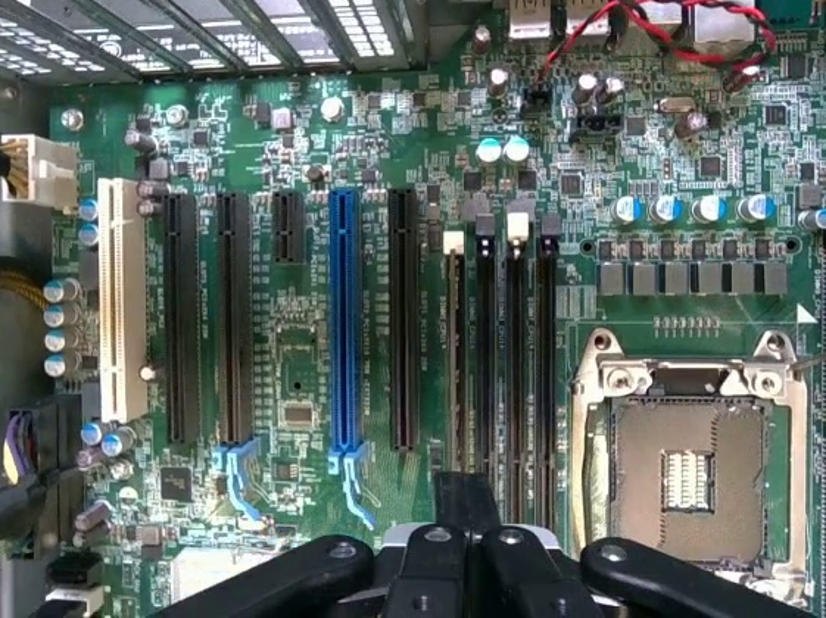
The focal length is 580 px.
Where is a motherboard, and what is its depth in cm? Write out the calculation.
Location: (362, 283)
Edge pixels: (72, 298), (824, 295)
Apparent size = √((824 - 72)² + (298 - 295)²) = 752 px
Actual size ≈ 26.7 cm
Depth = focal length × actual size / apparent size = 580 × 26.7 / 752 = 20.6 cm
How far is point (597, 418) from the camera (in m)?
0.198
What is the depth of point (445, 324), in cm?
20.3
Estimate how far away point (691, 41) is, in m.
0.169
